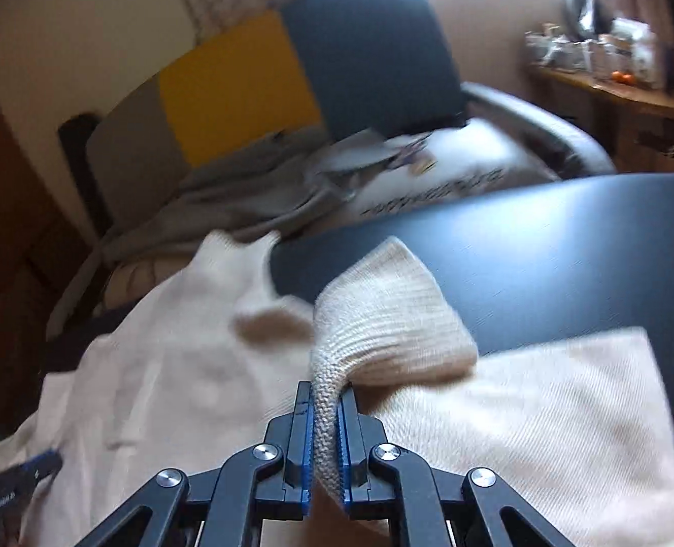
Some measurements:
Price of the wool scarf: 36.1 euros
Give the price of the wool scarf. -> The wool scarf costs 36.1 euros.
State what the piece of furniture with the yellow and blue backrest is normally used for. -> It is normally used for sitting on.
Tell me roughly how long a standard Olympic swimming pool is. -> 50 metres
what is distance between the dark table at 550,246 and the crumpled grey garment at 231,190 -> approximately 0.622 metres
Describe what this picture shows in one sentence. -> A black gripper pinches a fold of beige knit fabric lying on a dark table, with a chair holding a grey cloth and a pillow behind it.
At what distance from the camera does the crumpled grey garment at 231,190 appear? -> approximately 0.650 metres
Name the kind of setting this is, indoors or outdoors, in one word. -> Indoors
